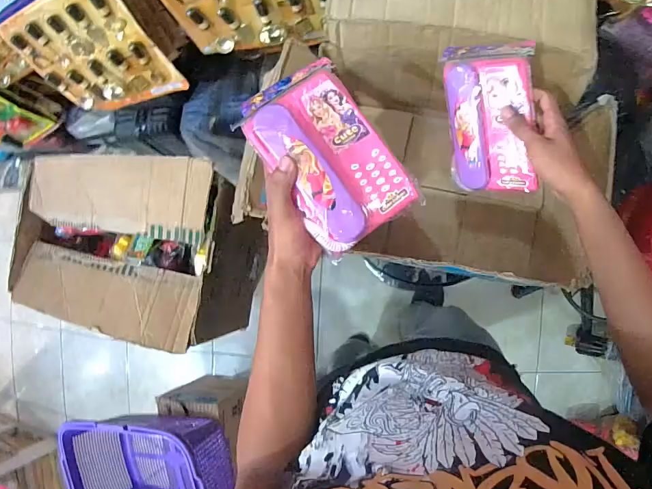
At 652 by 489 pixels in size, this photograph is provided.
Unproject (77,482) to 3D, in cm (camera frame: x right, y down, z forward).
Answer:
(-62.3, 54.7, 76.8)

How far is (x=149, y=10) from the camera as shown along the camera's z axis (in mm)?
638

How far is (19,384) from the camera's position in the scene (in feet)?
5.356

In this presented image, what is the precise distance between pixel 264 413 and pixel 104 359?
60.14 inches

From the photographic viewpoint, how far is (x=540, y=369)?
52.05 inches

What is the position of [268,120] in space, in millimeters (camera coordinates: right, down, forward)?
(-56, -118, 387)

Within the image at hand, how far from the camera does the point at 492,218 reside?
710 mm

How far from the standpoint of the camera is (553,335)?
51.90 inches

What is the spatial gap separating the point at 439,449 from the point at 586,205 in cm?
29.5

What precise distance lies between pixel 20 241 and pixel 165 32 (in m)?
0.516

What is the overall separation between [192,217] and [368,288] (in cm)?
103.3

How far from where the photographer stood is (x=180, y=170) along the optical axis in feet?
2.179

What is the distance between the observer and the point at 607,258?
14.37 inches

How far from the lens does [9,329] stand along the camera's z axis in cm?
165.4

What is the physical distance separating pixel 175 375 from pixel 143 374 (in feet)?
0.488

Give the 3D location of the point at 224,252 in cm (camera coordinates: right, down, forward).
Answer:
(-17.8, 1.1, 72.9)

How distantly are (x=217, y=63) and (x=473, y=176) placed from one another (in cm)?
83.0

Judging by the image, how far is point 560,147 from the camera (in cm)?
39.6
